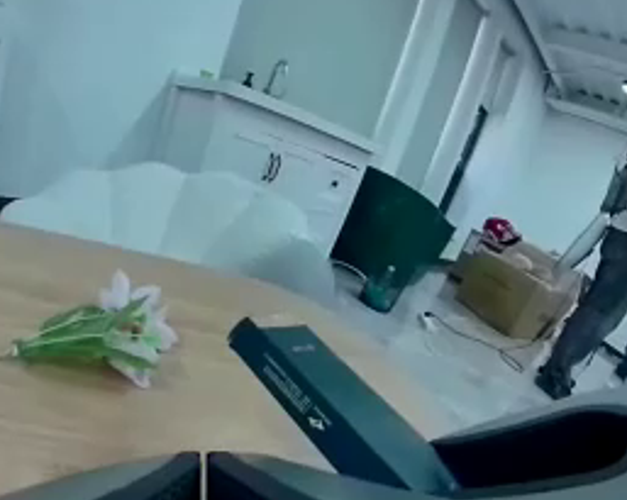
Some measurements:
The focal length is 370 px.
depth at the point at (x=479, y=186): 4.20 m
depth at the point at (x=472, y=413): 1.40 m
depth at the point at (x=203, y=10): 1.49 m
depth at the point at (x=67, y=413): 0.18 m
depth at the point at (x=240, y=450): 0.22 m
